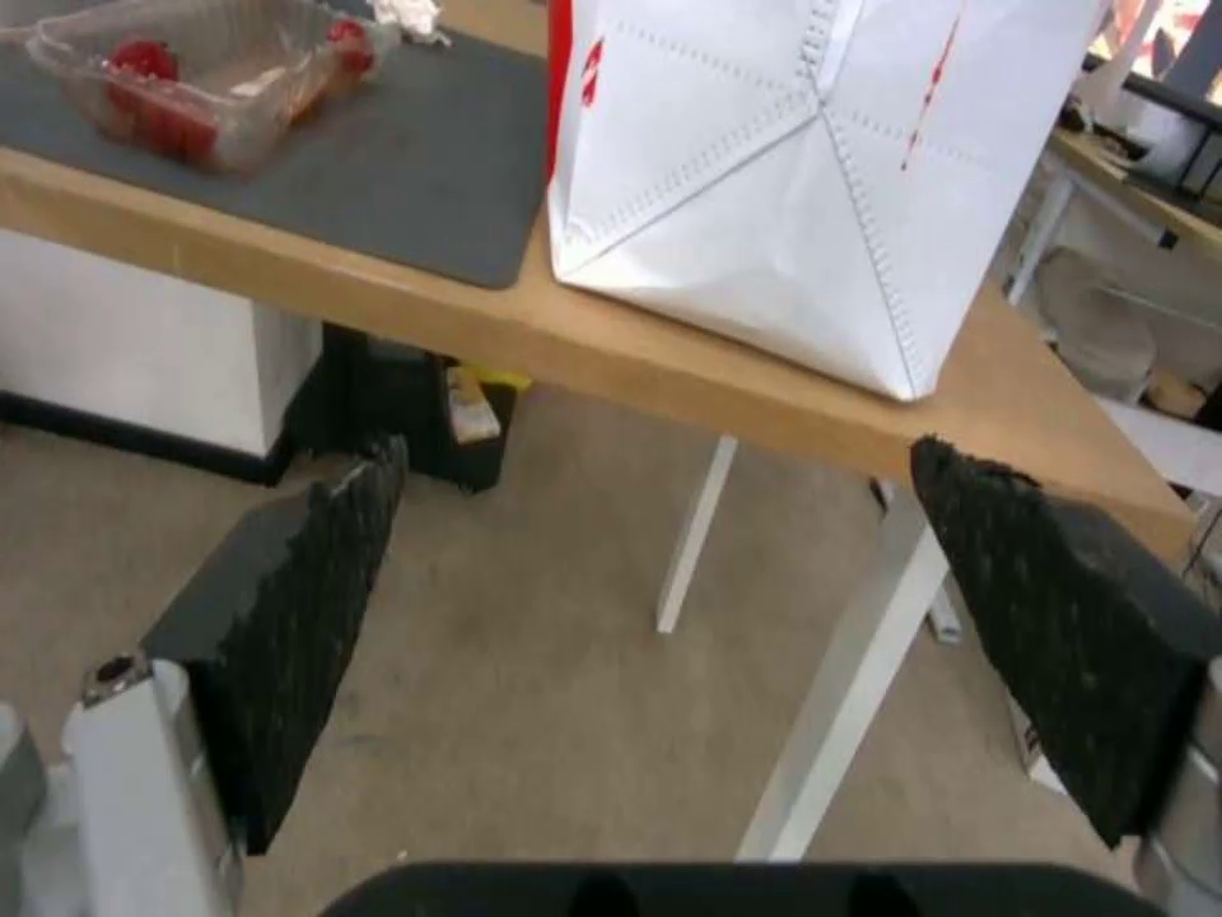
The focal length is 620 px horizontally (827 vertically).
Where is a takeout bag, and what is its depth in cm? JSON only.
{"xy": [791, 176], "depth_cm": 27.5}
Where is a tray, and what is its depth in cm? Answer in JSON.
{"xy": [239, 55], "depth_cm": 42.5}
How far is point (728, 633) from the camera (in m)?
1.32
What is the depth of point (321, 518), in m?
0.10
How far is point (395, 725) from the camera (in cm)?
103.1
